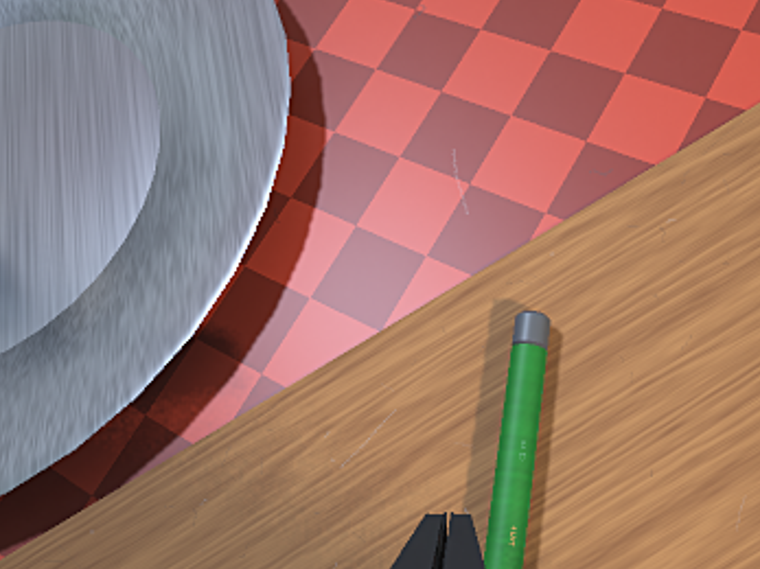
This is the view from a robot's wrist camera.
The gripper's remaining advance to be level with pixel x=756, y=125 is 12 centimetres.
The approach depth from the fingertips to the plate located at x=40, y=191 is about 16 centimetres.
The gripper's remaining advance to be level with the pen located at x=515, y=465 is 6 centimetres.
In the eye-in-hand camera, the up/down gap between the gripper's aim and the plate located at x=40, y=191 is 5 centimetres up.
